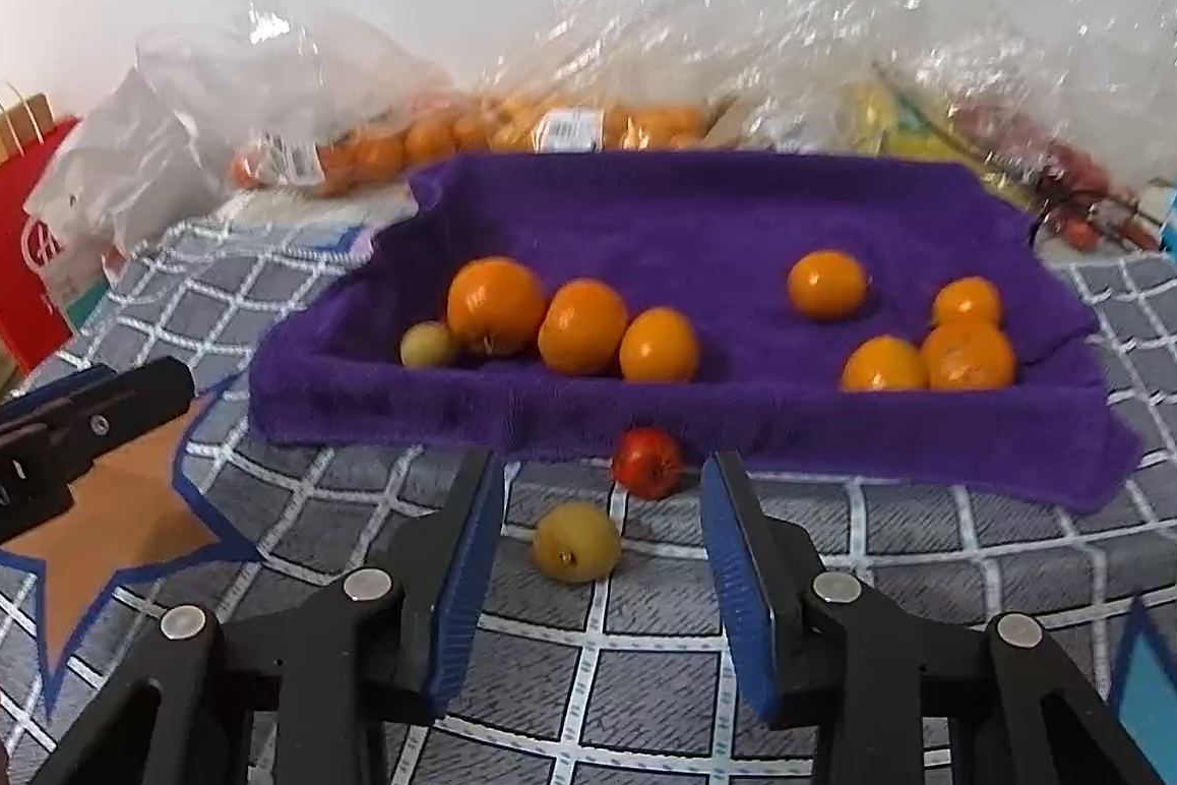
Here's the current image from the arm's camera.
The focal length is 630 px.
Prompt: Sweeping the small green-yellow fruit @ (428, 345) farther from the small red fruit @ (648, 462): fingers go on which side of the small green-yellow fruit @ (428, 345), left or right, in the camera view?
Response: right

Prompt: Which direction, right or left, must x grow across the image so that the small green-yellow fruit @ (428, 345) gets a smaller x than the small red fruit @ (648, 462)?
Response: right

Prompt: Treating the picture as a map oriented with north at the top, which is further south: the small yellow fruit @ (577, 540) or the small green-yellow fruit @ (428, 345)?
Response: the small yellow fruit

